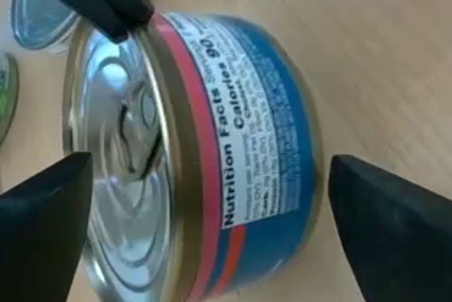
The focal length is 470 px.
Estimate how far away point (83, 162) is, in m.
0.10
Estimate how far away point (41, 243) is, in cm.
7.3
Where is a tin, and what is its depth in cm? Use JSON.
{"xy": [188, 109], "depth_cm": 9.2}
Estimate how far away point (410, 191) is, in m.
0.08
